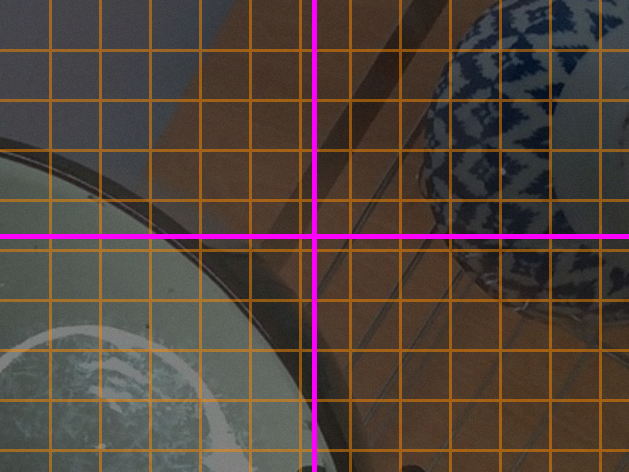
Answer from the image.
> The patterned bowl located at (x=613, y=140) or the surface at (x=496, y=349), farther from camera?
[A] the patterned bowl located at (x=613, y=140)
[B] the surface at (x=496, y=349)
B
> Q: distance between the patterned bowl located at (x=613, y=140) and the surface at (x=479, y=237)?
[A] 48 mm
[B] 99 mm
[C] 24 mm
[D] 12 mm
A
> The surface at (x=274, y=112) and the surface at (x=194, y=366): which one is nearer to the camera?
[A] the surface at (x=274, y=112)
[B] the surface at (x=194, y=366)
B
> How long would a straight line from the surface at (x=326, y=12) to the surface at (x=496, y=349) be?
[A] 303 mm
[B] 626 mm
A
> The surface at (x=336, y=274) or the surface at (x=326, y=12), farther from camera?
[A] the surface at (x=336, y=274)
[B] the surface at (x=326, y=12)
B
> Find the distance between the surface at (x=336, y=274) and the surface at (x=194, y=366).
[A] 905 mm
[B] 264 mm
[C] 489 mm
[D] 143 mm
B
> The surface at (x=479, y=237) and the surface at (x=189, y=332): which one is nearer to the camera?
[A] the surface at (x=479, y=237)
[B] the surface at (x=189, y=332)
B
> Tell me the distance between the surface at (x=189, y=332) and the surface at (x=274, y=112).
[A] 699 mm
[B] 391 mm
B
